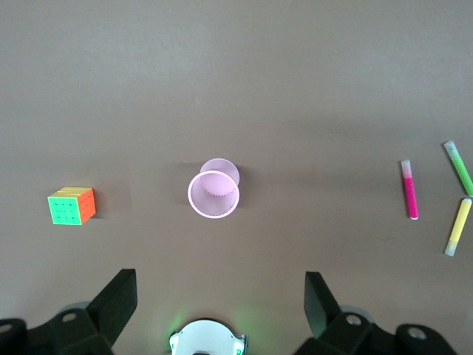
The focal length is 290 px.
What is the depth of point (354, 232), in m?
0.62
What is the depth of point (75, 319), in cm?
10.6
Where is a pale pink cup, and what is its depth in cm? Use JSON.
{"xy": [214, 194], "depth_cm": 59.8}
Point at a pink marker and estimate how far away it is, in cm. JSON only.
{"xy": [409, 188], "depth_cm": 57.5}
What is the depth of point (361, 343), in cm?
9.3
